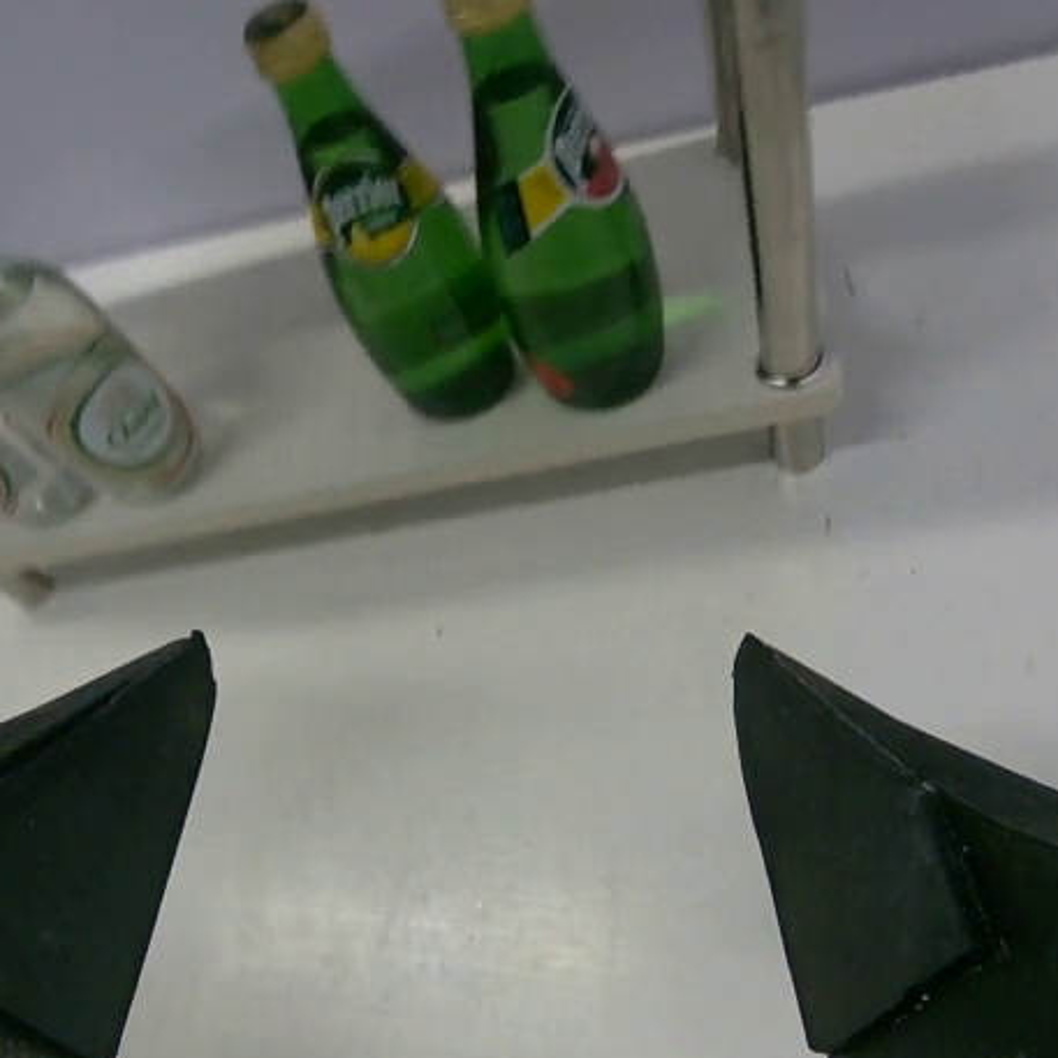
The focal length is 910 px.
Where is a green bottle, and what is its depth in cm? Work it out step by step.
Position in the image: (401, 260)
Opposite edges: (318, 237), (434, 179)
Span in the image = sqrt((434 - 318)^2 + (237 - 179)^2) = 130 px
True span ≈ 5.2 cm
Distance = focal length * true span / span in the image = 910 * 5.2 / 130 = 36.4 cm
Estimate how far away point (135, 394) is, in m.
0.433
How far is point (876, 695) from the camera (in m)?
0.376
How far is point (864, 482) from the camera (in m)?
0.430
